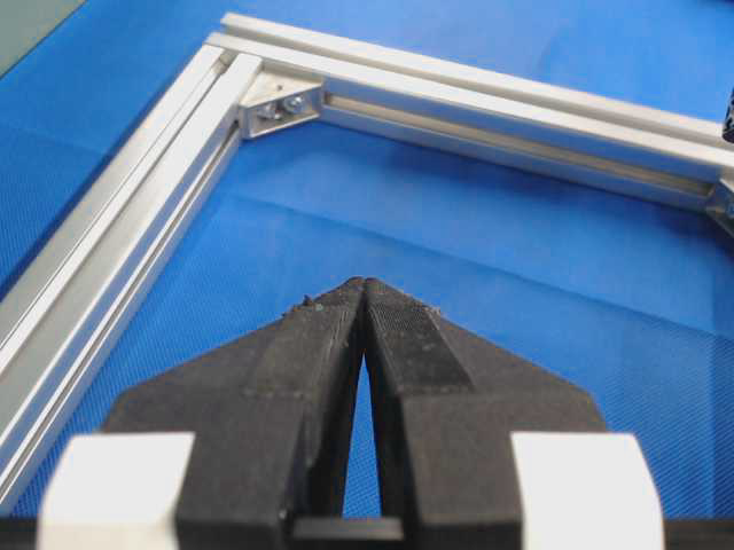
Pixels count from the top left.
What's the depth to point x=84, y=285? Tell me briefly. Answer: Around 25.0 centimeters.
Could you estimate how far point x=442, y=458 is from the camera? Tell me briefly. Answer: Looks like 6.8 centimeters.
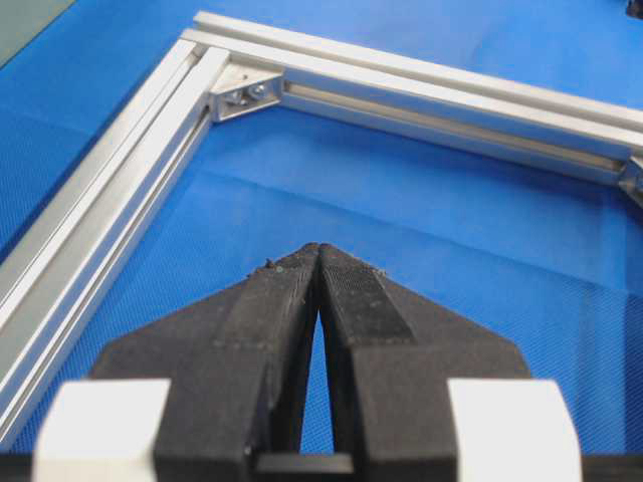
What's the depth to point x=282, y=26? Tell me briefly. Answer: Around 39.7 centimeters.
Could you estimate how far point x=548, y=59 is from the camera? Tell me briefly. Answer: Looks like 39.5 centimeters.
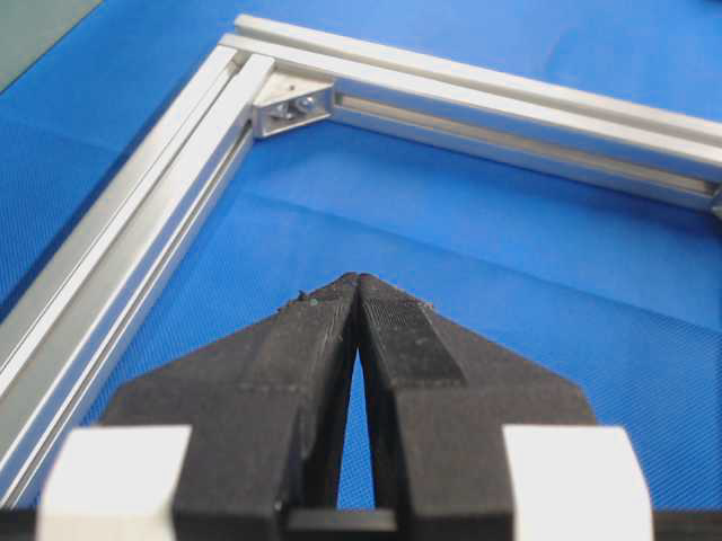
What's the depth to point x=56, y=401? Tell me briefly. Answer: Around 22.6 centimeters.
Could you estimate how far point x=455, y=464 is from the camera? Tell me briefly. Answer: Looks like 6.5 centimeters.
